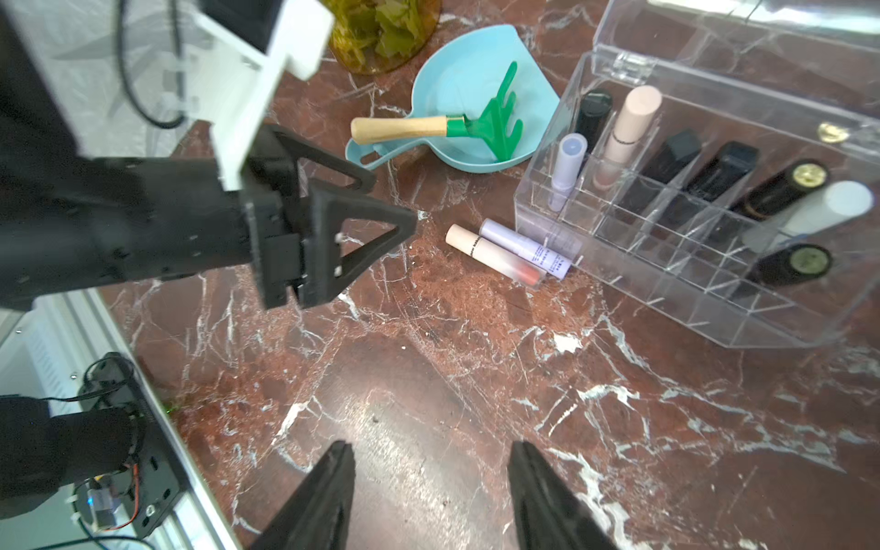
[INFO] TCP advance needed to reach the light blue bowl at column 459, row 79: 32.1 cm.
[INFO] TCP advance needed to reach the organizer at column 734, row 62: 25.1 cm.
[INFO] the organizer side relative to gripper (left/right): Right.
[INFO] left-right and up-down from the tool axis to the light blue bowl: 2.9 cm to the right, 11.7 cm up.
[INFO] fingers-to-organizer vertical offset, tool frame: 12.3 cm up.
